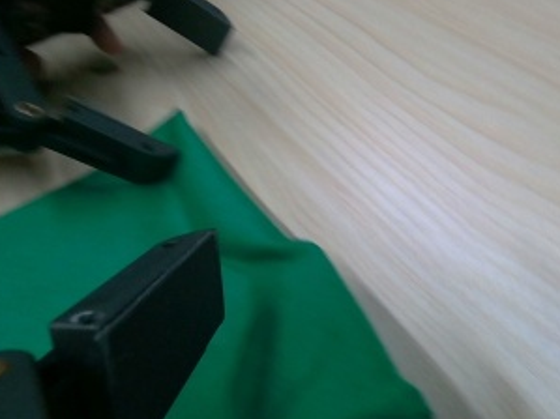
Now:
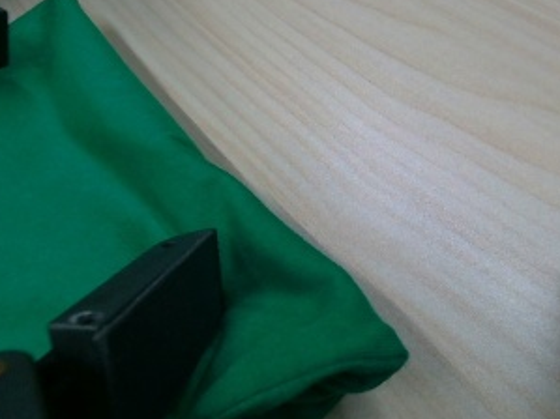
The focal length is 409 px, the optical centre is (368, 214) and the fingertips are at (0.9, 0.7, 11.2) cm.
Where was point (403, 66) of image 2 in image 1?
[494, 142]
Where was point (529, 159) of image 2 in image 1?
out of view
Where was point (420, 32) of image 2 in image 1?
[504, 114]
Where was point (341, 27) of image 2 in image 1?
[440, 107]
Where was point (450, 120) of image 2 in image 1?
[533, 189]
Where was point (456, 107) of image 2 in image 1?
[537, 178]
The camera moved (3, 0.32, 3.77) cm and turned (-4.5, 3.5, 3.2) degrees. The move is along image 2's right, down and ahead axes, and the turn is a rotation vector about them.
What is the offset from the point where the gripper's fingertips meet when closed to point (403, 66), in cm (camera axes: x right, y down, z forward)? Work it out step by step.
Match in image 1: (494, 142)
Lens distortion: small
Corrected for the turn = (494, 142) rotated by (4.5, -3.5, -3.2) degrees = (464, 104)
Parallax in x = 464 − 403 = 61 px
Pixels from centre = 464 − 368 = 96 px
Depth = (focal length × move right − pixels from centre × move ahead) / parallax = (409 × 3 − 96 × 3.77) / 61 = (1227 − 361.92) / 61 = 865.08 / 61 = 14.2 cm
Right of the camera = (x − centre x) × depth / focal length = (403 − 368) × 14.2 / 409 = 1.2 cm
Down from the camera = (y − centre y) × depth / focal length = (66 − 214) × 14.2 / 409 = -5.1 cm
From the fingertips = (right, down, depth) − fingertips = (1.2, -5.1, 14.2) − (0.9, 0.7, 11.2) = (0.3, -5.8, 3.0) cm
Between the fingers? no
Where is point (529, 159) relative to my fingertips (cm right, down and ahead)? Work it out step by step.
Match in image 1: out of view, so can't triangulate
Depth by eye ≈ 12.0 cm
Right of the camera = (x − centre x) × depth / focal length = (529 − 368) × 12.0 / 409 = 4.7 cm
Down from the camera = (y − centre y) × depth / focal length = (159 − 214) × 12.0 / 409 = -1.6 cm
From the fingertips = (right, down, depth) − fingertips = (4.7, -1.6, 12.0) − (0.9, 0.7, 11.2) = (3.8, -2.3, 0.8) cm
Between the fingers? no
